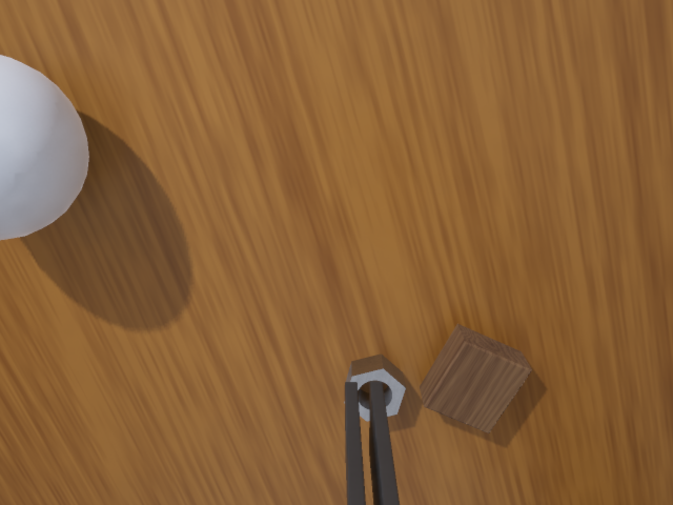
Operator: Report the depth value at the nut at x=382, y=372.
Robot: The nut at x=382, y=372 sits about 25.0 centimeters away.
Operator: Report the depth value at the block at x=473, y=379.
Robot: The block at x=473, y=379 sits about 24.5 centimeters away.
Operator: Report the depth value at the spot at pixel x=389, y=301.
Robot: The spot at pixel x=389, y=301 sits about 25.3 centimeters away.
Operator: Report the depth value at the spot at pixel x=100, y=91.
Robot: The spot at pixel x=100, y=91 sits about 22.3 centimeters away.
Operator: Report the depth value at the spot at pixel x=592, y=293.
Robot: The spot at pixel x=592, y=293 sits about 25.0 centimeters away.
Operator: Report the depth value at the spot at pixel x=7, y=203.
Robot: The spot at pixel x=7, y=203 sits about 18.0 centimeters away.
